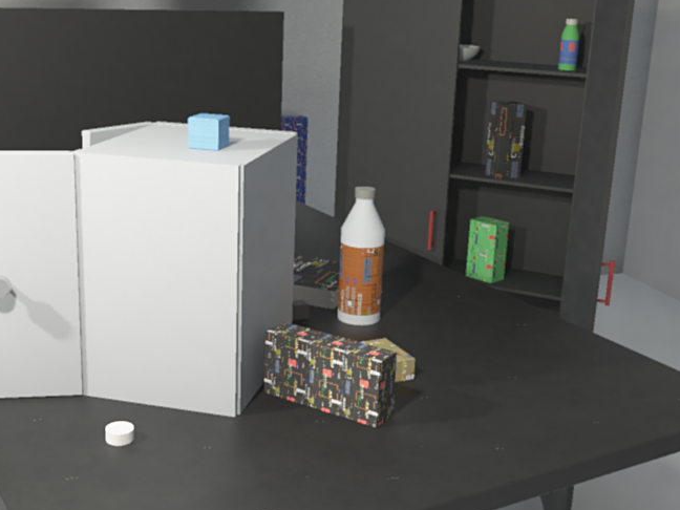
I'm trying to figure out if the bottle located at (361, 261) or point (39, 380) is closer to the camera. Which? Point (39, 380)
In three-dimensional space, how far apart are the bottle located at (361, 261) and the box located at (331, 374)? Approximately 12.6 inches
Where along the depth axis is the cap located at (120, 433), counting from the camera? Approximately 42.3 inches
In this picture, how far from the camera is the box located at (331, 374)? Approximately 46.0 inches
